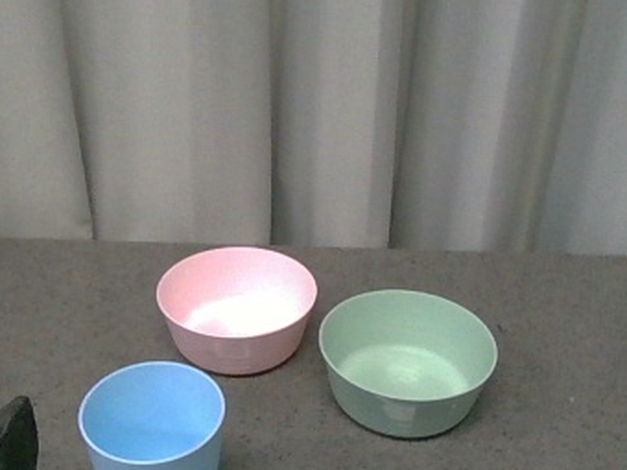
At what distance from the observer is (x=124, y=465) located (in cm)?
34.9

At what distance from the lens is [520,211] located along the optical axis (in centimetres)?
73.3

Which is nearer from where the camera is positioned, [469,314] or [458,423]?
[458,423]

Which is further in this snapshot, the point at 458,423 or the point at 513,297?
the point at 513,297

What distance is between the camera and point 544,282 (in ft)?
2.17

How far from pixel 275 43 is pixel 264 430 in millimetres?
330

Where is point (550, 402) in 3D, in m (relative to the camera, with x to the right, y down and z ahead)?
(0.164, 0.117, 0.518)

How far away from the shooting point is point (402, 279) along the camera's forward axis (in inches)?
25.92

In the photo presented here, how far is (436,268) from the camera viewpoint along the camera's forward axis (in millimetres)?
677

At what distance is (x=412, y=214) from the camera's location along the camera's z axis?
0.73m

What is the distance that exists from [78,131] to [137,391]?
1.061 feet

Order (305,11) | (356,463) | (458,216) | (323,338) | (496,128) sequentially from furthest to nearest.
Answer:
(458,216) > (496,128) > (305,11) > (323,338) > (356,463)

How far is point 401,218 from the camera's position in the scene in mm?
727

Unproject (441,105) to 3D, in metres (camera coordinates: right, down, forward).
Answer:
(0.114, -0.116, 0.673)

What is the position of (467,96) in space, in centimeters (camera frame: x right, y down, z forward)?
(13.5, -12.2, 66.0)

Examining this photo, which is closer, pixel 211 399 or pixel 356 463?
pixel 211 399

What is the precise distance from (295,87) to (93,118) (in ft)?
0.60

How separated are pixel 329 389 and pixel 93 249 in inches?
11.35

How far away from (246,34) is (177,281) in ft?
0.69

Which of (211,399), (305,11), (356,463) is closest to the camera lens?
(211,399)

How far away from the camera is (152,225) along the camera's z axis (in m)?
0.69

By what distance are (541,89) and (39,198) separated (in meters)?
0.47

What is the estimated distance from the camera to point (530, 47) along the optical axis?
62.5 cm
